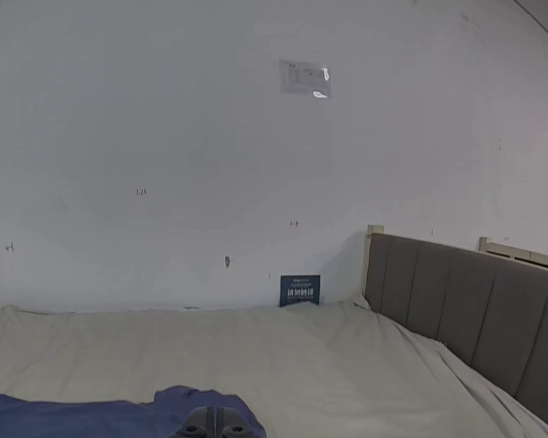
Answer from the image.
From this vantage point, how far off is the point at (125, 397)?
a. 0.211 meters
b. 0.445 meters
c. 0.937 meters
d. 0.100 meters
b. 0.445 meters
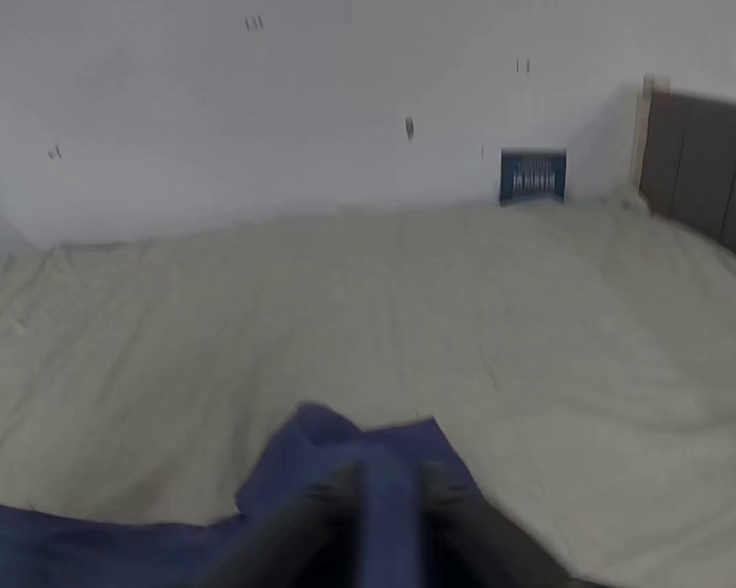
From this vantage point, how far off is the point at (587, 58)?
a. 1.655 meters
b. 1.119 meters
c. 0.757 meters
c. 0.757 meters
